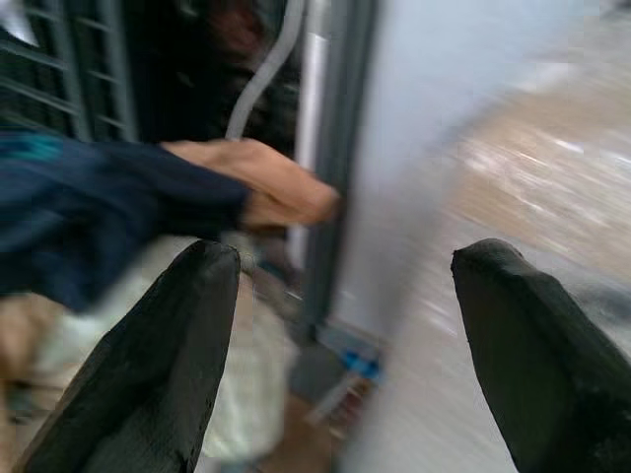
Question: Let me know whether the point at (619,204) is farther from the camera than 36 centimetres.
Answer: no

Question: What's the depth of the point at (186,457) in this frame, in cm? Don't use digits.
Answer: seven centimetres

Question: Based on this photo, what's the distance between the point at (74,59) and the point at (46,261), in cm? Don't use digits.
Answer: one hundred nine centimetres

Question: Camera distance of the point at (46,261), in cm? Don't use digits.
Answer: twenty-six centimetres

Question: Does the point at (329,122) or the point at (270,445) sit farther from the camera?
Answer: the point at (329,122)

